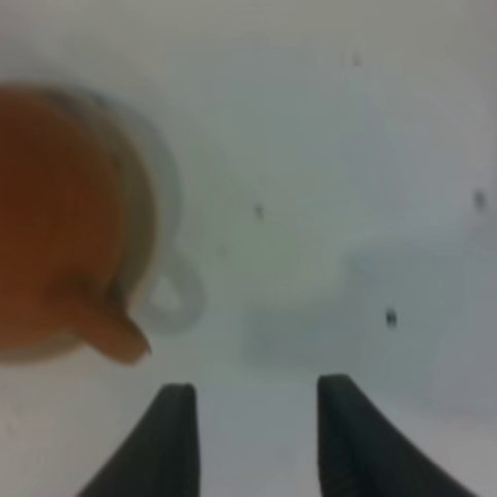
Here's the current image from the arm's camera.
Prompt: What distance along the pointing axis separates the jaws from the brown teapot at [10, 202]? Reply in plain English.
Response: 0.090 m forward.

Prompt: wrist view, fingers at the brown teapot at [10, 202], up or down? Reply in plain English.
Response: Up in the wrist-cam view.

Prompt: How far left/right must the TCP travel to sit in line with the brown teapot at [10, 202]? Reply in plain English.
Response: Close to 0.069 m left.

